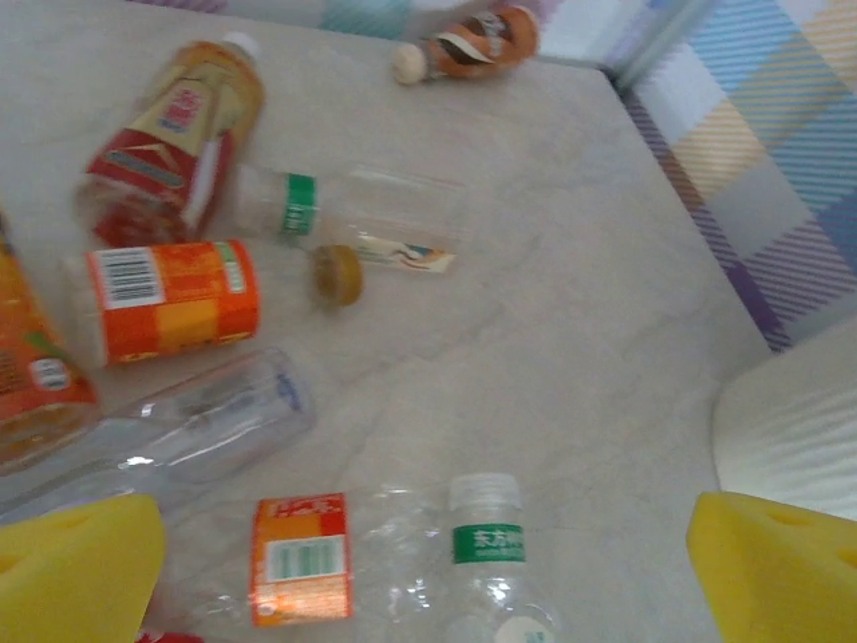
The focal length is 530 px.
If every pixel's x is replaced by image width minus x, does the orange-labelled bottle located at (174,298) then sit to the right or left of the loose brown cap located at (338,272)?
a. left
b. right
b
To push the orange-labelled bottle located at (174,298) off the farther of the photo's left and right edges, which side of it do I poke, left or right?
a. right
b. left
b
